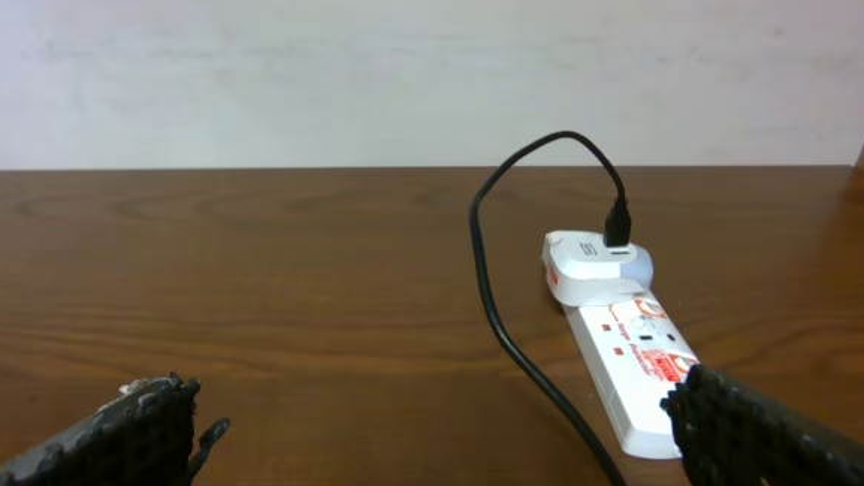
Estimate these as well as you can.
In image terms, is the socket @ x=630, y=367 left of the end effector? (Y/N) Answer: N
Give me the fingertip distance to the white adapter @ x=594, y=262. Measure in inches. Number only. Answer: 10.6
The socket @ x=630, y=367: still ahead of the fingertips after they advance 10 inches in the direction they face? (Y/N) Answer: N
